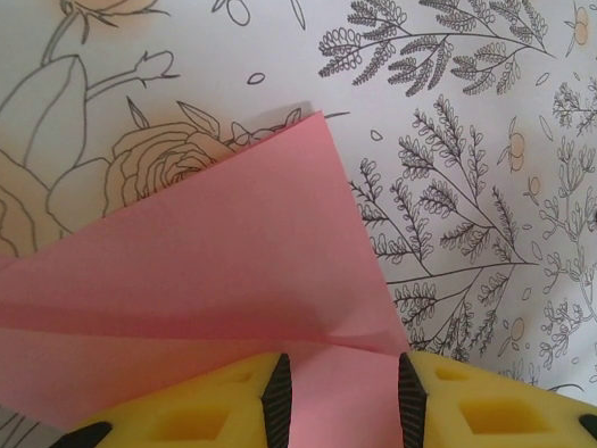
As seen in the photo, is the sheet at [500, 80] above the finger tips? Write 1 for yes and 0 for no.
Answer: 1
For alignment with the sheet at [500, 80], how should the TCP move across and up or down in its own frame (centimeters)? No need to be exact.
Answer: right 5 cm and up 5 cm
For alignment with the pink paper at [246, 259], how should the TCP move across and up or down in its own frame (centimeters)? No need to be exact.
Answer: left 2 cm and up 2 cm
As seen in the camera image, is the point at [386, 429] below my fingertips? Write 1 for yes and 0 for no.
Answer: 1
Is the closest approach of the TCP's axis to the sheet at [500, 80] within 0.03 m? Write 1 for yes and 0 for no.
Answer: 0
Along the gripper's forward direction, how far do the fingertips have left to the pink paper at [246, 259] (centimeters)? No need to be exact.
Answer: 1 cm
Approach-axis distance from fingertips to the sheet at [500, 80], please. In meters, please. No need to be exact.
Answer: 0.08 m
